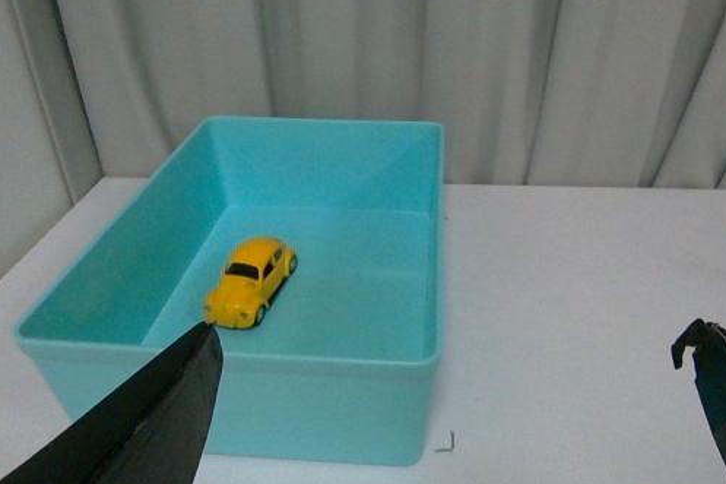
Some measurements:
- teleop check: sideways distance from claw to the yellow beetle toy seen at <251, 280>? Roughly is fine.
- Measured left/right from the fingertips, the yellow beetle toy seen at <251, 280> sits 115 millimeters to the left.
- Tell me whether the jaws would still fall short of the yellow beetle toy seen at <251, 280> once pushed 100 millimeters along their axis.
- yes
